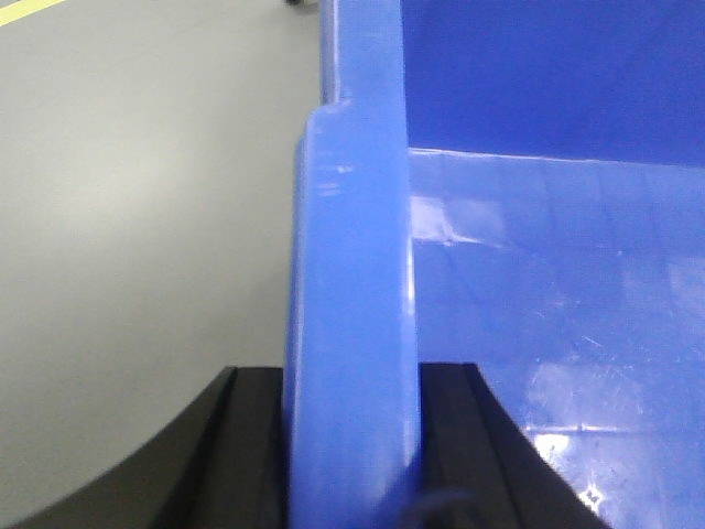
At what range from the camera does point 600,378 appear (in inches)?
10.83

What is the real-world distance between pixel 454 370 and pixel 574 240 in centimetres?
23.3

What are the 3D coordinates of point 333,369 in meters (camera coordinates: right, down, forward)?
(-0.001, 0.020, 0.084)

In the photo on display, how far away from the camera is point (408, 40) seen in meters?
0.232

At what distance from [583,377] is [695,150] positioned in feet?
0.452

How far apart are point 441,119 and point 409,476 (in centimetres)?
23.7

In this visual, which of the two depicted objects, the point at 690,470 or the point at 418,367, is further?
the point at 690,470

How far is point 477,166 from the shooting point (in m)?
0.313

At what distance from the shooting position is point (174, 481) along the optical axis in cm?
7.2

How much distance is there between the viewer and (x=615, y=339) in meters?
0.286

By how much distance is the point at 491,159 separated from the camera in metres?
0.315

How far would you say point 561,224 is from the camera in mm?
307

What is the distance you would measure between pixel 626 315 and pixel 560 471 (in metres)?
0.091

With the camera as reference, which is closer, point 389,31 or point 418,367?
point 418,367

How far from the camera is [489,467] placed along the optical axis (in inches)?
3.07

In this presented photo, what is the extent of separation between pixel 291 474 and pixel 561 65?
9.02 inches

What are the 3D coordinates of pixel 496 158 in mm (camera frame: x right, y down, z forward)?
(92, -48, 316)

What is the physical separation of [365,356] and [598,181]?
0.283m

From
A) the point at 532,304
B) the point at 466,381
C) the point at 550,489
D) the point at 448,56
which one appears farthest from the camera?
the point at 532,304

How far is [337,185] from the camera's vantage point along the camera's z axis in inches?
3.73

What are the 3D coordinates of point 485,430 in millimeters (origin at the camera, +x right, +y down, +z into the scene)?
(23, 30, 86)

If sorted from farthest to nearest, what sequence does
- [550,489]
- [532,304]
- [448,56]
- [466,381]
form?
[532,304]
[448,56]
[466,381]
[550,489]
